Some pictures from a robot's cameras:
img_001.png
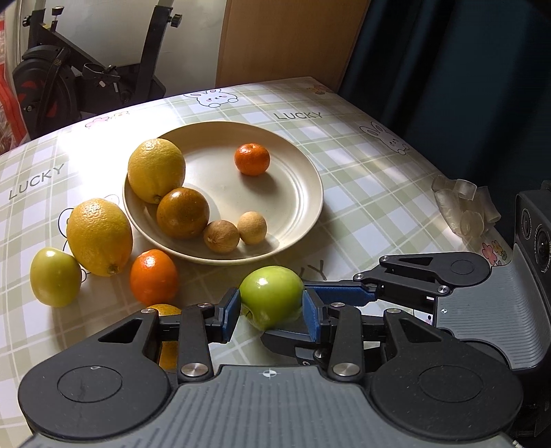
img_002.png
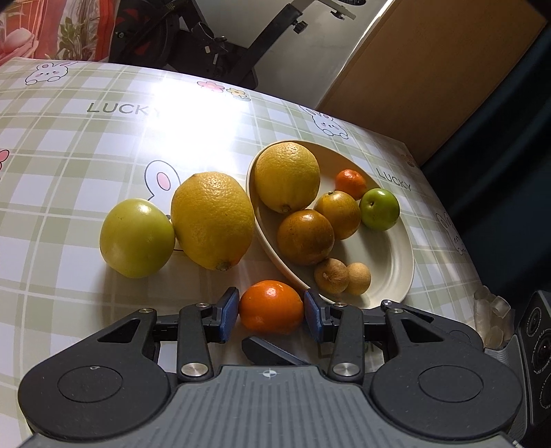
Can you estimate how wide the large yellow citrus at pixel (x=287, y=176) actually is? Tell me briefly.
5.7 cm

